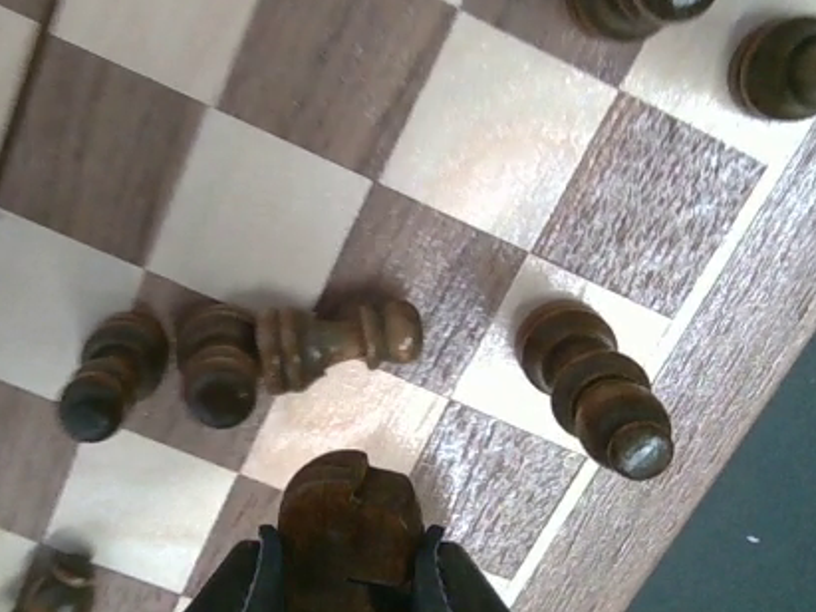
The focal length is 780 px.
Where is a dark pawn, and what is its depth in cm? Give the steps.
Location: (596, 386)
Opposite edges: (558, 423), (634, 363)
Apparent size = √((634 − 558)² + (423 − 363)²) = 97 px
Physical size ≈ 1.4 cm
Depth = focal length × physical size ÷ apparent size = 780 × 1.4 ÷ 97 = 11.3 cm
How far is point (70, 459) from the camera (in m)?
0.148
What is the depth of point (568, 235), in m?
0.136
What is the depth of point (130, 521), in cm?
15.2
